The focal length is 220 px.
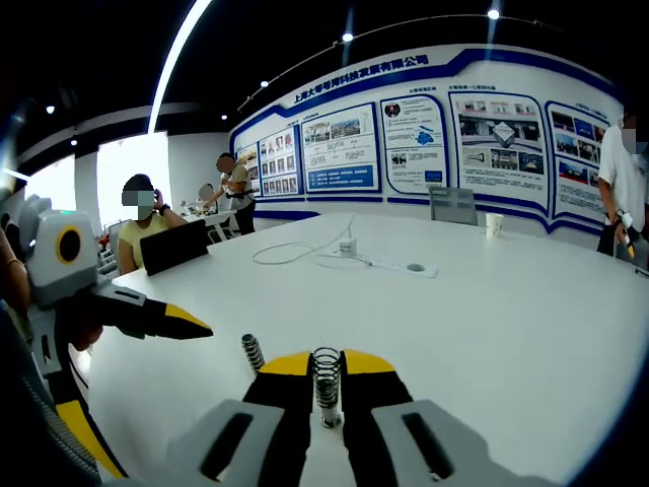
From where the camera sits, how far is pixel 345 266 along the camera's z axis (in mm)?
460

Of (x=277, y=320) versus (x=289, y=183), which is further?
(x=289, y=183)

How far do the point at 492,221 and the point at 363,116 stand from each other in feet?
6.774

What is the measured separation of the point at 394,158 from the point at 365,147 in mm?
387

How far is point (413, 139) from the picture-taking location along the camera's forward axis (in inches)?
71.15

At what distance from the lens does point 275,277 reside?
0.425 metres

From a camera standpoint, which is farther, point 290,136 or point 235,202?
point 290,136

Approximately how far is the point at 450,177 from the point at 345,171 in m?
1.255

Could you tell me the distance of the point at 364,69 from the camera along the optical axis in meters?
1.795

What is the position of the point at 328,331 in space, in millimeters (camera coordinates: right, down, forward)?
(-1, 101, 255)

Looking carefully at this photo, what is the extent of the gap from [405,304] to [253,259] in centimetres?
40.4

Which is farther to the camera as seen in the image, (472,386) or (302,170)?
(302,170)

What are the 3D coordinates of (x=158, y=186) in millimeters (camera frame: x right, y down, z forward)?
(-3411, -1308, 3131)

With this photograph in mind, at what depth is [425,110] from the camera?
1.603m

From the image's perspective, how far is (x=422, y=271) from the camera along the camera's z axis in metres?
0.402

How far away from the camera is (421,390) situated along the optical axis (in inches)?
5.98

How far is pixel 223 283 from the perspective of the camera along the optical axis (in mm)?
404
